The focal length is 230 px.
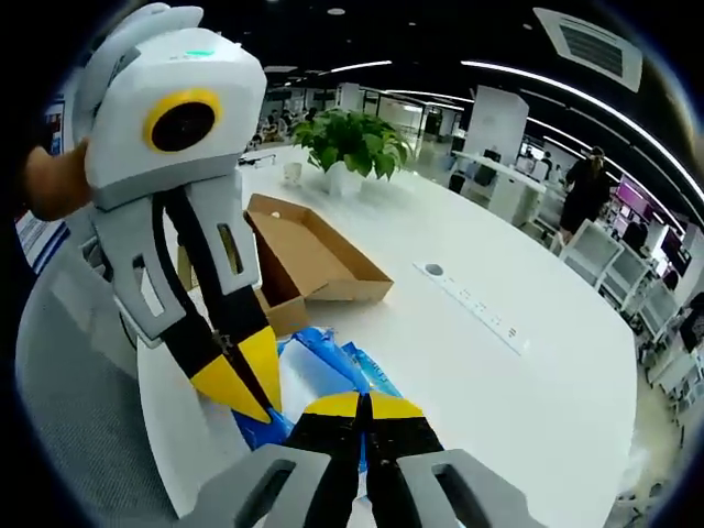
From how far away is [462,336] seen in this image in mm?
357

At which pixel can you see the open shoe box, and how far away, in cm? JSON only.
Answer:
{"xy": [297, 259], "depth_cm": 34.8}

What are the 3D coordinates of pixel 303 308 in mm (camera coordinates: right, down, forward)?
(-72, 31, 272)

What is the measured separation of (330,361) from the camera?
0.137 m

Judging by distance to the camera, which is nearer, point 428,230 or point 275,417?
point 275,417

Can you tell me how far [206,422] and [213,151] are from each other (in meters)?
0.295

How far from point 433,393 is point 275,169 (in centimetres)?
109.6

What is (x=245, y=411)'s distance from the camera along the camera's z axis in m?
0.087

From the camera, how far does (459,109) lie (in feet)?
14.422

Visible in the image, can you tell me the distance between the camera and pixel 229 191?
95 mm

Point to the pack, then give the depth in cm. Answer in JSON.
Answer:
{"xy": [330, 363], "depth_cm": 13.6}

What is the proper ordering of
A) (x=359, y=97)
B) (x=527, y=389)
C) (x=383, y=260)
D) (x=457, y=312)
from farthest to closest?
1. (x=359, y=97)
2. (x=383, y=260)
3. (x=457, y=312)
4. (x=527, y=389)

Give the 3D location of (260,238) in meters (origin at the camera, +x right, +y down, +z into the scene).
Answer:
(-0.174, -0.076, 0.364)

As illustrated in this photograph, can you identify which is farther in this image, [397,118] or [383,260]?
[397,118]

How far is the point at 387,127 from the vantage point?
0.585m

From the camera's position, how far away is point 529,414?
246 mm

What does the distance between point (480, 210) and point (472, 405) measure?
818 millimetres

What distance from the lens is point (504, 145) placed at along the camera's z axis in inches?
153.48

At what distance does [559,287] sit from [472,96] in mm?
6038
